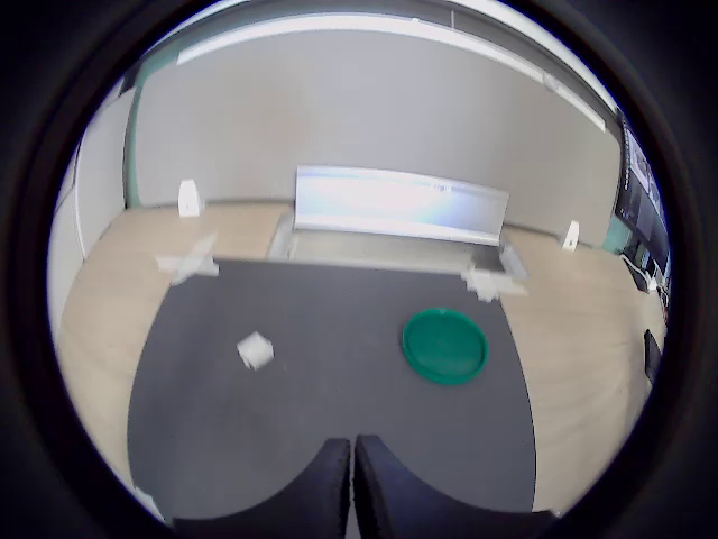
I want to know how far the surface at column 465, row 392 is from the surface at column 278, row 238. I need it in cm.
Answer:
29.2 cm
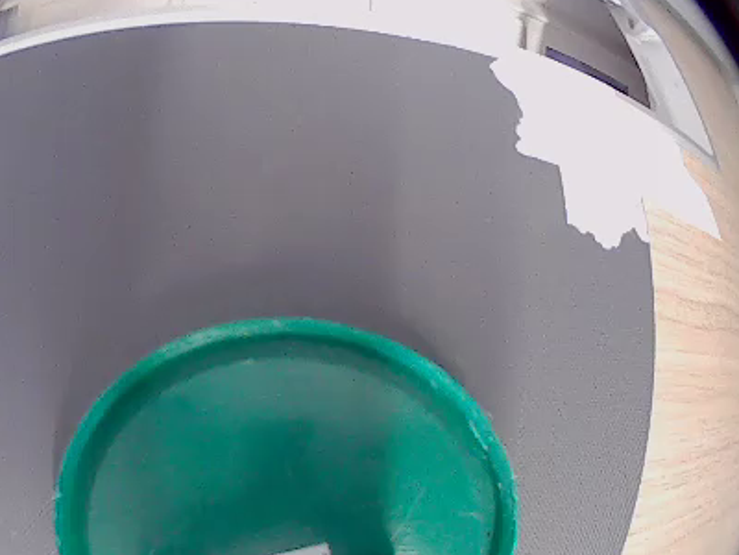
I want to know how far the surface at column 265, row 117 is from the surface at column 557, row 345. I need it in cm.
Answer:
7.2 cm
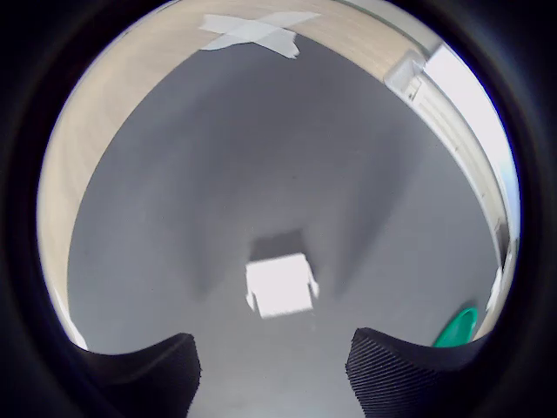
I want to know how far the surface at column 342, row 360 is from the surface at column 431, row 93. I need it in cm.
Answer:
22.1 cm
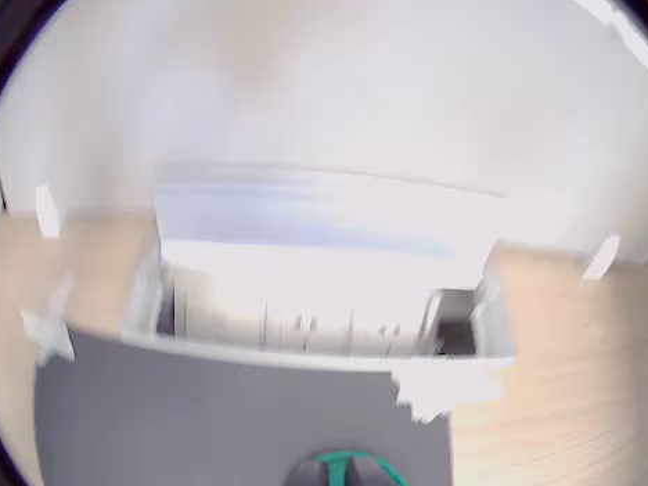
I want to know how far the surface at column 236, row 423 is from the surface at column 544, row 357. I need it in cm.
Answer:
27.7 cm
